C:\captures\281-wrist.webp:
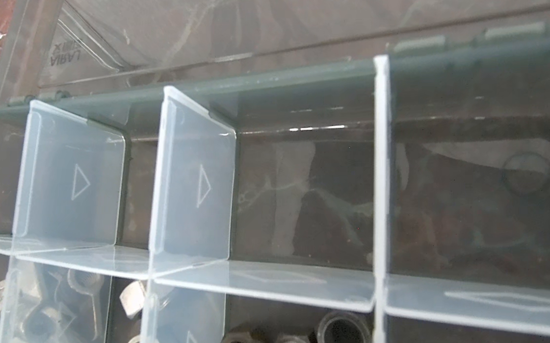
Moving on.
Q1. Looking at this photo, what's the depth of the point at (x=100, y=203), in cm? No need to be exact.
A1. 18 cm

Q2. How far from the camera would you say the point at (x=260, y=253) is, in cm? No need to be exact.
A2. 16 cm

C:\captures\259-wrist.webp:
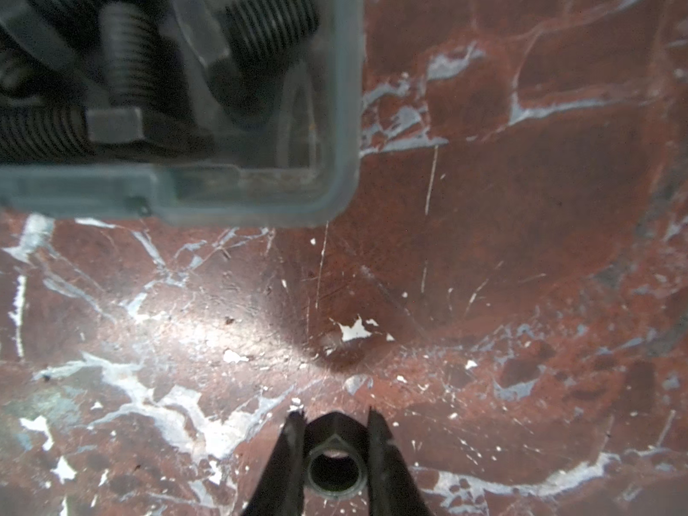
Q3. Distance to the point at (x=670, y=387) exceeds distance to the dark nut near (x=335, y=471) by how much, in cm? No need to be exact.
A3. 4 cm

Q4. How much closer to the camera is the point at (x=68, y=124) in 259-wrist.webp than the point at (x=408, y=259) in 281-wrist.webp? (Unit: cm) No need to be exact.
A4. 6 cm

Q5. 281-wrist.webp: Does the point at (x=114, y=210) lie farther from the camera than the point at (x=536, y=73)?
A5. yes

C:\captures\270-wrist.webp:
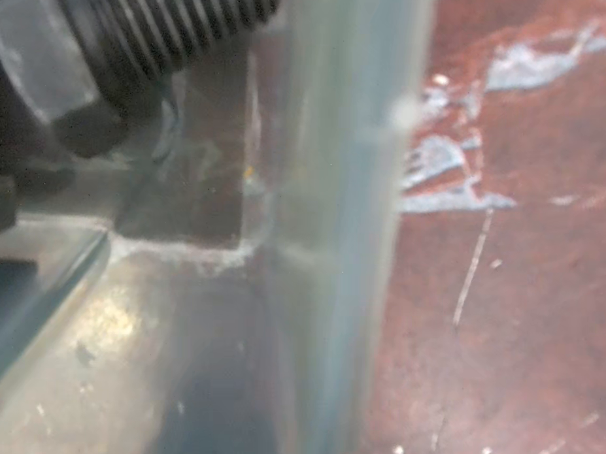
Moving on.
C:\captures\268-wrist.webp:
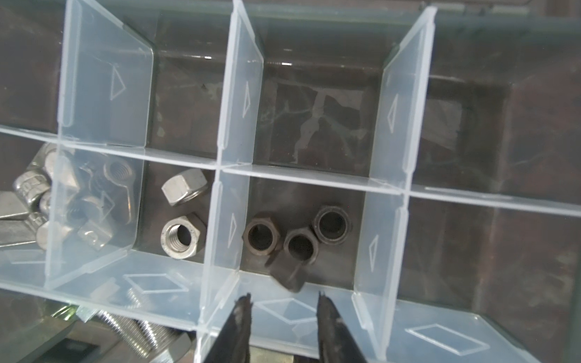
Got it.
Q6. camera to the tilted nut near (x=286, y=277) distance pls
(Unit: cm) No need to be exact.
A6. 14 cm

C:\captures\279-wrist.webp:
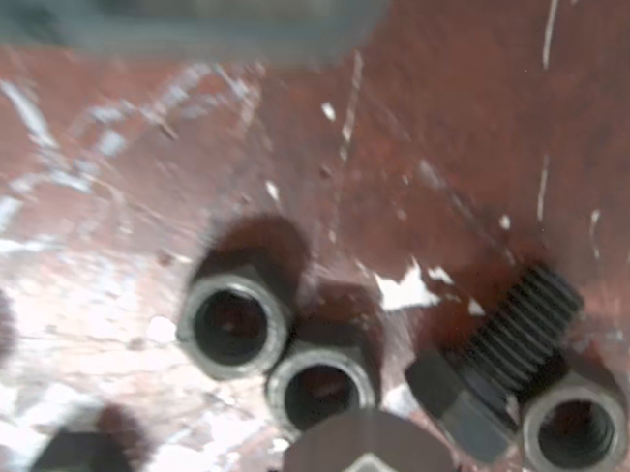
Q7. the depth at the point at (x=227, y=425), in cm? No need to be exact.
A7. 15 cm

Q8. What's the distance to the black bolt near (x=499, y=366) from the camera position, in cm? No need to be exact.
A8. 13 cm

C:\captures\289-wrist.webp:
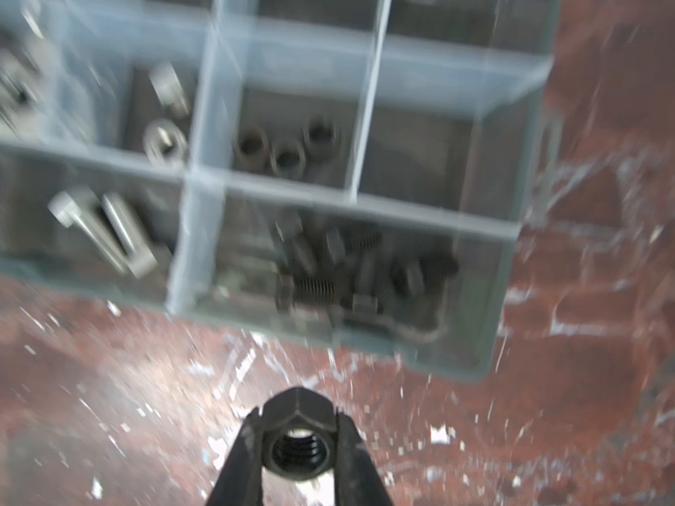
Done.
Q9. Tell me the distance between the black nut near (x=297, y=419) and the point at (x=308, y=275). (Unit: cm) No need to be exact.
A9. 11 cm

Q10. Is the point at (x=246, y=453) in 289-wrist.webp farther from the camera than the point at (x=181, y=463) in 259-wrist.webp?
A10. no

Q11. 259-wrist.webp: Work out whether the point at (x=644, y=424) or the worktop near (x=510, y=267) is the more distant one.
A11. the point at (x=644, y=424)

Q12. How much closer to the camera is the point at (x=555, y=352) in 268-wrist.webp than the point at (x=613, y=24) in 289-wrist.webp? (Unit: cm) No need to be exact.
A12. 6 cm

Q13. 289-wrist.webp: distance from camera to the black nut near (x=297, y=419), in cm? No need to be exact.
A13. 9 cm

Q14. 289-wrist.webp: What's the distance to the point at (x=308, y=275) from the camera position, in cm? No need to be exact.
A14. 19 cm

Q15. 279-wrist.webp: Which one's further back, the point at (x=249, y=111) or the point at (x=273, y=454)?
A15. the point at (x=273, y=454)

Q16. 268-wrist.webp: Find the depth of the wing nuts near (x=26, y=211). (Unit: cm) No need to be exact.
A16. 13 cm

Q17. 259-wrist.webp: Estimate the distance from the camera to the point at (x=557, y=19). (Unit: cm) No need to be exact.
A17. 9 cm

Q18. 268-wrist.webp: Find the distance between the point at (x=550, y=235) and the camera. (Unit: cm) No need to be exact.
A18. 14 cm

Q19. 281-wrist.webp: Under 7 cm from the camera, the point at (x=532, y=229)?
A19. no

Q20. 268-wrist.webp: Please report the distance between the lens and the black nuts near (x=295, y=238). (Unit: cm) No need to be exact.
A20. 14 cm

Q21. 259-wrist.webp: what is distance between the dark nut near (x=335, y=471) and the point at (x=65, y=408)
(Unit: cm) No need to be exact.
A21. 11 cm

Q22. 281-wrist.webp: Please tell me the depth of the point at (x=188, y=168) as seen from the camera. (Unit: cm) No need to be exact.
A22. 13 cm

